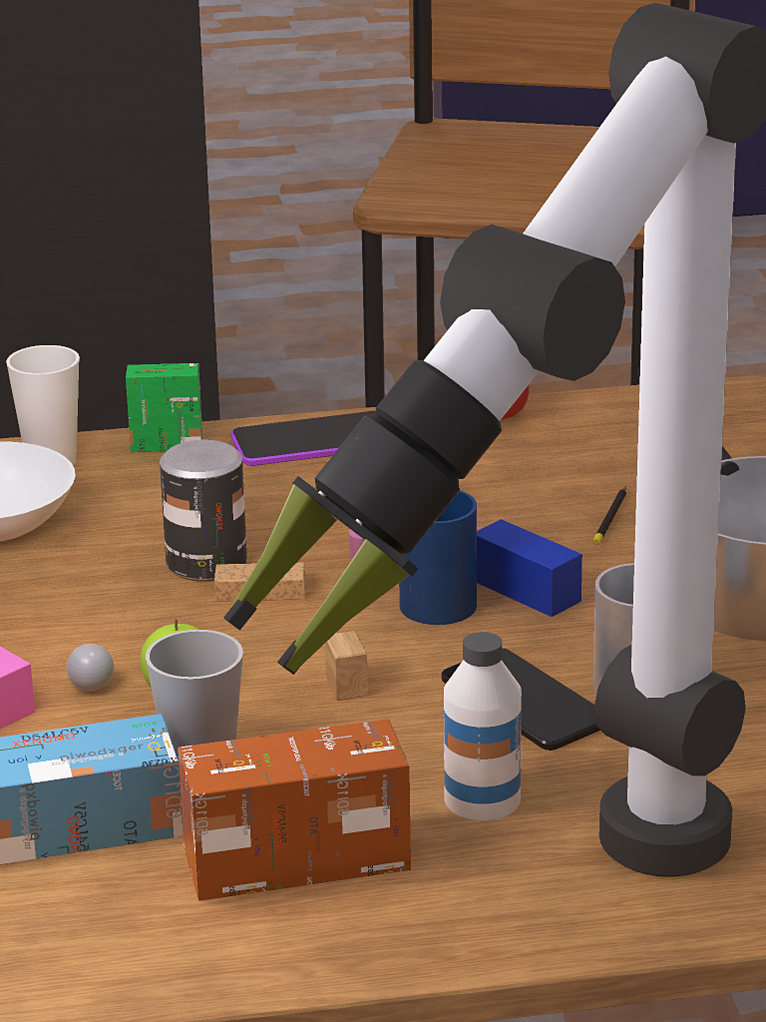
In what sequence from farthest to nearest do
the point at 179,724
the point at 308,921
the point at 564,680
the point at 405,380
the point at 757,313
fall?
the point at 757,313 → the point at 564,680 → the point at 179,724 → the point at 308,921 → the point at 405,380

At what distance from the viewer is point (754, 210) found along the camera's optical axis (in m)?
4.841

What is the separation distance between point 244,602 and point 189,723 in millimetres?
474

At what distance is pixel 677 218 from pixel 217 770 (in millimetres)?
529

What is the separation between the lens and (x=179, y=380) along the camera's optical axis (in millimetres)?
2564

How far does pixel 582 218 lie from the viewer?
1.582 m

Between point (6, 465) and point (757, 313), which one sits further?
point (757, 313)

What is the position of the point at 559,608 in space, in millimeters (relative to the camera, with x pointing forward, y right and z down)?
(2293, 154, 85)

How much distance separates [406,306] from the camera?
14.734ft

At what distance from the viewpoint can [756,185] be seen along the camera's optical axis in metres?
4.819

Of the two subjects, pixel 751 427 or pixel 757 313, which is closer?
pixel 751 427

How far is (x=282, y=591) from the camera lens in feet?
7.617

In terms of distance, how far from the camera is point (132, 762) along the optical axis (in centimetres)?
196.7

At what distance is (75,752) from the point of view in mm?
1981

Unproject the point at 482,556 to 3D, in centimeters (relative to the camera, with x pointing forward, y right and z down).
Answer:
(232.9, 8.8, 4.0)

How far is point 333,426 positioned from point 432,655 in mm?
450

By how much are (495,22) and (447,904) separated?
218.8 centimetres
